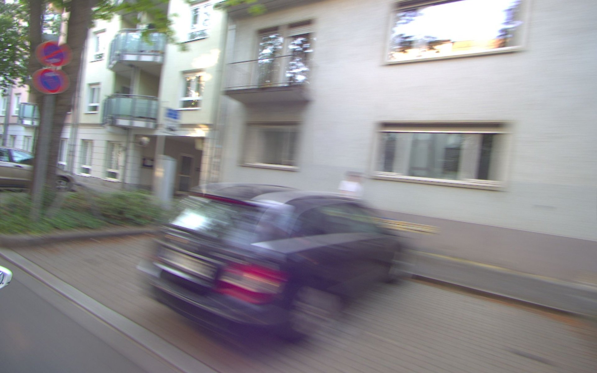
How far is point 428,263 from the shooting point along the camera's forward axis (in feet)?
21.8

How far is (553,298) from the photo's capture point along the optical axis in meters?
5.14

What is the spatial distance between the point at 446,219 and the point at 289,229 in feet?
19.5

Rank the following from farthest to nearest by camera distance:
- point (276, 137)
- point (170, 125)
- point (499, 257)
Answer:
point (276, 137) → point (170, 125) → point (499, 257)

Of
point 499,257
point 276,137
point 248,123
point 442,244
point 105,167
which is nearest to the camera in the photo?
point 499,257

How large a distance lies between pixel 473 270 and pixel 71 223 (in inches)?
315

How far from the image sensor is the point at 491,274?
628 centimetres

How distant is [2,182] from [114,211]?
25.2 feet

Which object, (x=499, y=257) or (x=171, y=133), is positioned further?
(x=171, y=133)

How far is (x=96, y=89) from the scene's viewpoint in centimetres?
1716

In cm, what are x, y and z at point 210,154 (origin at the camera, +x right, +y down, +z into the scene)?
(-344, -151, 1185)

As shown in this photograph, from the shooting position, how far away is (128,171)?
14.8 meters

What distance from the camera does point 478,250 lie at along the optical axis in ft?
23.6

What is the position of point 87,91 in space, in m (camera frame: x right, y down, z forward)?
(-12.10, -5.68, 17.49)

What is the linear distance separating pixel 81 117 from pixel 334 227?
19.4 m

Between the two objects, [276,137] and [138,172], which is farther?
[138,172]

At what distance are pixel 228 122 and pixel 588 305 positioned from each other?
35.4 feet

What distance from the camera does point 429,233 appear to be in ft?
21.8

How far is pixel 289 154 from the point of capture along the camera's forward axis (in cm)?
1532

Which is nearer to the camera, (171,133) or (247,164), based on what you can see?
(171,133)

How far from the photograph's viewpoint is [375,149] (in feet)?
28.1

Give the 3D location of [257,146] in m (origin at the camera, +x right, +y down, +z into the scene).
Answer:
(-1.79, -1.97, 13.13)

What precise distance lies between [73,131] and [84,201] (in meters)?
14.2
